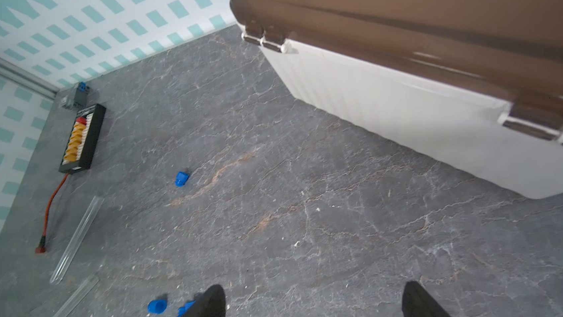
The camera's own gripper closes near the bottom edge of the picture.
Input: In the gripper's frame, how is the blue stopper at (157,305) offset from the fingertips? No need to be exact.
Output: 21 cm to the left / 19 cm down / 13 cm forward
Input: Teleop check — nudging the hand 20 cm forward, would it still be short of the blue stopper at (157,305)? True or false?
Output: False
